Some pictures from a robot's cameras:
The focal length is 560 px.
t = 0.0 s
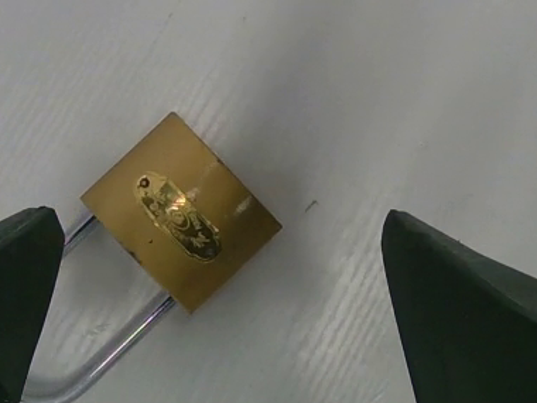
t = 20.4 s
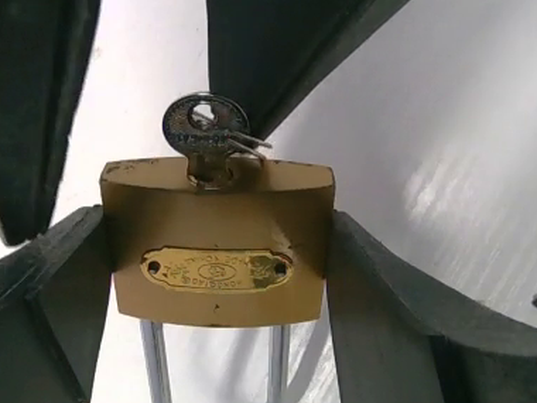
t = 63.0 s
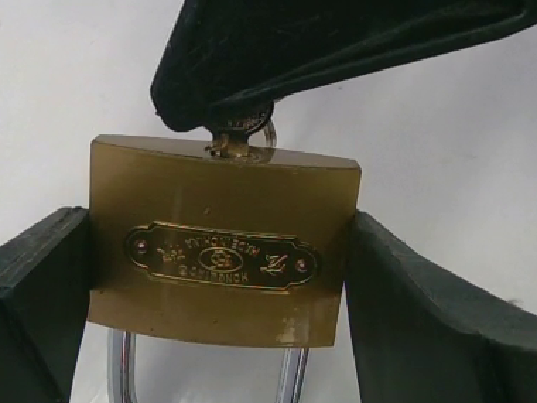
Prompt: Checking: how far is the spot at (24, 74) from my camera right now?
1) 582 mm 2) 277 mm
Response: 2)

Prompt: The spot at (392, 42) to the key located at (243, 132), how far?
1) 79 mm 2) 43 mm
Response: 2)

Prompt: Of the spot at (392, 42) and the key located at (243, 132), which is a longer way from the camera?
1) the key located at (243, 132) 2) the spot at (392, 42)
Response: 1)

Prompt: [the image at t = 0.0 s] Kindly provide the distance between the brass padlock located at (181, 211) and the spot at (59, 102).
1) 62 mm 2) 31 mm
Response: 1)

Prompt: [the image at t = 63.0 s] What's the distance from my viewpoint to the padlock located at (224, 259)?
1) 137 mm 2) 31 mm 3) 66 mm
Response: 1)

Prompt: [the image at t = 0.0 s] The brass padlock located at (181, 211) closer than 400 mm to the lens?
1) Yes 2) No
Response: 1)

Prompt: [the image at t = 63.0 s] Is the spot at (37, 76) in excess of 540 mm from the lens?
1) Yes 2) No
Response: 2)

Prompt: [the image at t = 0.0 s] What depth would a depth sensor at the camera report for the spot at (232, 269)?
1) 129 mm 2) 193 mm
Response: 2)

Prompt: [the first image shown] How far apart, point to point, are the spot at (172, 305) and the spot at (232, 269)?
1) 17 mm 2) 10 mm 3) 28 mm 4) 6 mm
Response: 3)

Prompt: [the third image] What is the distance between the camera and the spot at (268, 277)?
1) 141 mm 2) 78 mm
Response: 1)

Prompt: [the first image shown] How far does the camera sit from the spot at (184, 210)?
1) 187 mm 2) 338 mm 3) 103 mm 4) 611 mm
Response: 1)

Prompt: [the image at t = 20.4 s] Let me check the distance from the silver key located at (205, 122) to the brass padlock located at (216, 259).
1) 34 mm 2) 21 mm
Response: 1)

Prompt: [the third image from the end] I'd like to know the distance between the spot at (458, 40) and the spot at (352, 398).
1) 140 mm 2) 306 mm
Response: 1)

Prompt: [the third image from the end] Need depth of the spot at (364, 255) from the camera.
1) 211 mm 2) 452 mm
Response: 1)

